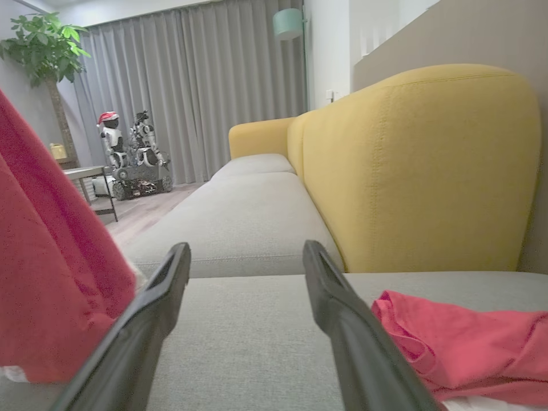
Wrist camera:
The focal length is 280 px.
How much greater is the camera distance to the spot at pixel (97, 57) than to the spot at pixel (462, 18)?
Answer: 270.2 centimeters
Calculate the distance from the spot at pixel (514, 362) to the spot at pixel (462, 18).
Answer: 83.3 centimeters
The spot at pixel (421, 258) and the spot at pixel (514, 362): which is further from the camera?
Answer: The spot at pixel (421, 258)
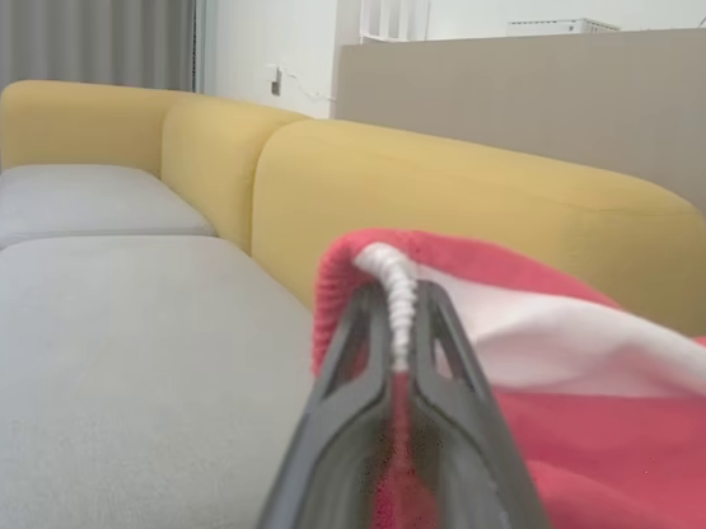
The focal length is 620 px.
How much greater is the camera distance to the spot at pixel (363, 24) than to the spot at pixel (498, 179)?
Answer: 105.5 centimeters
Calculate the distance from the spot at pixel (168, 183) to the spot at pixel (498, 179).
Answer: 193.8 centimeters
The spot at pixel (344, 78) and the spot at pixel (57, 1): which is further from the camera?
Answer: The spot at pixel (57, 1)
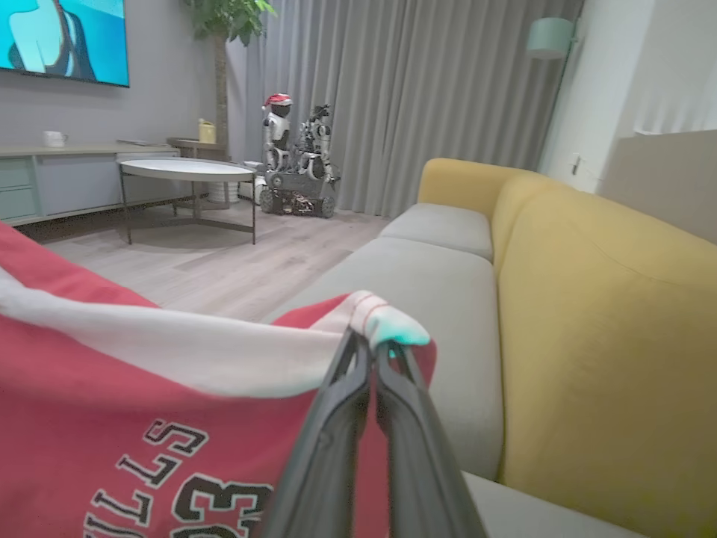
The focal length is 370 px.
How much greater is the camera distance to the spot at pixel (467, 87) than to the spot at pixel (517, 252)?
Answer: 222.8 centimeters
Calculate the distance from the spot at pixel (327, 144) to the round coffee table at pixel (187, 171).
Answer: 164.1 centimeters
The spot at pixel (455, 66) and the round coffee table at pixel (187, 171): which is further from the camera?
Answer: The spot at pixel (455, 66)
